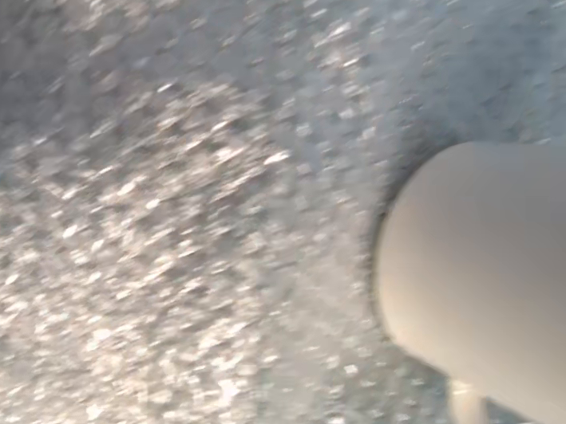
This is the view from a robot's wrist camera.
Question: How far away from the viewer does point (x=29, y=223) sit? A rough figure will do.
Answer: 14 cm

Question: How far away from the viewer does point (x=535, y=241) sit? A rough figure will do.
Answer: 18 cm

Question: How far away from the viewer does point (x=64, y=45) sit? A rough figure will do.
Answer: 14 cm

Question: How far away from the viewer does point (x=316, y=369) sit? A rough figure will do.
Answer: 21 cm

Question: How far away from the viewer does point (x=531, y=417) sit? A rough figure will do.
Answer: 19 cm

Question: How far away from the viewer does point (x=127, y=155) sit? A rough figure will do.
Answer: 15 cm

